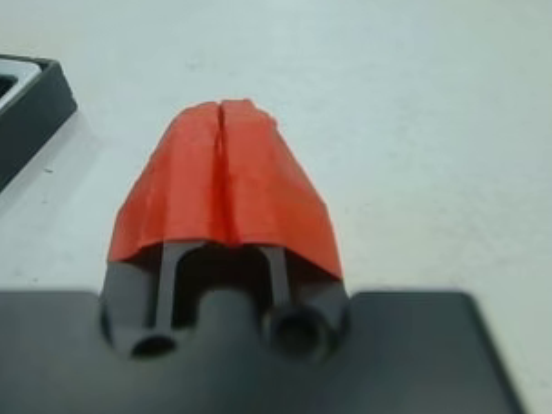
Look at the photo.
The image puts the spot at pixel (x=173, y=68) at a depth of 20.6 centimetres.
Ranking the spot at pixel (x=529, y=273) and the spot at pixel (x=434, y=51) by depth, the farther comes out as the spot at pixel (x=434, y=51).
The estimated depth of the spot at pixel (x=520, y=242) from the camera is 13.6 centimetres.
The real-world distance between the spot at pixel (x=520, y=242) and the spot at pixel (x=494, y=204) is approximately 1.3 centimetres.
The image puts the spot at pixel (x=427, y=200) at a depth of 14.6 centimetres.
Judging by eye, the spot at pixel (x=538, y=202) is 14.3 centimetres from the camera.
